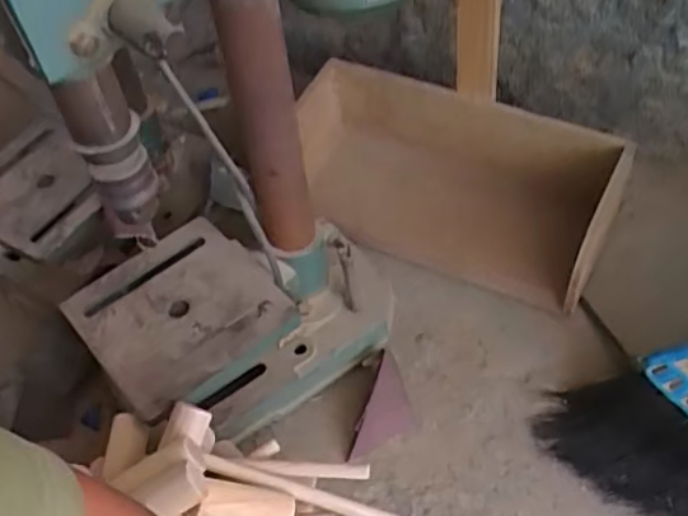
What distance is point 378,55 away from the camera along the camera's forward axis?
2.796 ft

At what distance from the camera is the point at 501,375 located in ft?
2.29

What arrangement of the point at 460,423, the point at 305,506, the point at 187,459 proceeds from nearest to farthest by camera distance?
the point at 187,459, the point at 305,506, the point at 460,423

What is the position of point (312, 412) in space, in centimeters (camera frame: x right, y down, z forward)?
(-3.0, 14.7, 69.0)

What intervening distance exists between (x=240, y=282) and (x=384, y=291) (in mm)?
145

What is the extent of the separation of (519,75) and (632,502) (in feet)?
1.48

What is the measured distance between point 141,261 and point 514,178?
0.40 meters

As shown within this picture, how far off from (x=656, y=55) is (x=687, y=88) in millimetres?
53

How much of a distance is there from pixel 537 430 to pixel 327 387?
0.20 metres

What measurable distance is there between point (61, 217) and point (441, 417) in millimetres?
411

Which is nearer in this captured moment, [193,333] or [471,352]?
[193,333]

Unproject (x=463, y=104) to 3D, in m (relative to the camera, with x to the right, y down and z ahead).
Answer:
(0.123, -0.157, 0.746)

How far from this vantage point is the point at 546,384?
0.68 metres

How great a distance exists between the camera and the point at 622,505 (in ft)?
1.99

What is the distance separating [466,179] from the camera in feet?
2.68

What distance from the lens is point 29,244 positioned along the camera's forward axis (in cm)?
69.0

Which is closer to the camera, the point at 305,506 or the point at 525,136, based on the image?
the point at 305,506

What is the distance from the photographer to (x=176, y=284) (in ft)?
2.19

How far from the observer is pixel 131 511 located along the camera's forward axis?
1.091 ft

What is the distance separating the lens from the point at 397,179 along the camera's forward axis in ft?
2.76

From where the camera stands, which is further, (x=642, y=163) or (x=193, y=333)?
(x=642, y=163)

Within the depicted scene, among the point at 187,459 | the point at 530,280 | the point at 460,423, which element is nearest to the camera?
the point at 187,459

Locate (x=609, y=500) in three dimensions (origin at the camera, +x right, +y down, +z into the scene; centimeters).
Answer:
(22.3, 20.3, 61.1)
